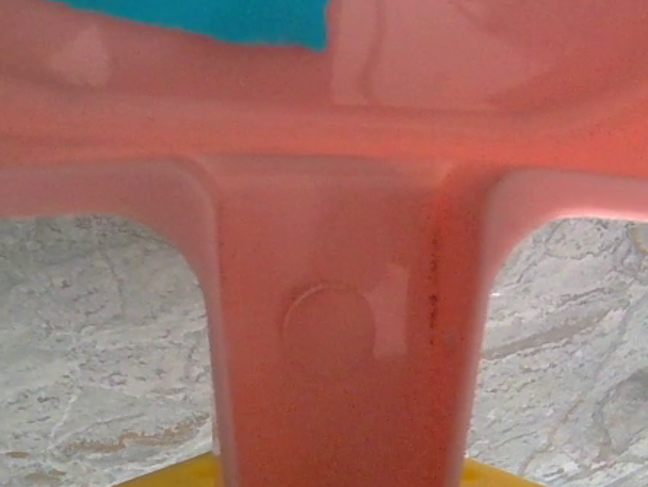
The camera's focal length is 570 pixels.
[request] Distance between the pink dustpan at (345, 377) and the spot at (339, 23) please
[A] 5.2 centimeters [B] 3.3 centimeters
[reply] [A] 5.2 centimeters
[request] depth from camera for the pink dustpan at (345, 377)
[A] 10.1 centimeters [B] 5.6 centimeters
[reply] [B] 5.6 centimeters
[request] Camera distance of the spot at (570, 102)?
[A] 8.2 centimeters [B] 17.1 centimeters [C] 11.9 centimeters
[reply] [A] 8.2 centimeters
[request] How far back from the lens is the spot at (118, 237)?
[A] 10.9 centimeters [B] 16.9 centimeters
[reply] [A] 10.9 centimeters
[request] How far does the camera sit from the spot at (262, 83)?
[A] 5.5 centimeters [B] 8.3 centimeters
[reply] [B] 8.3 centimeters
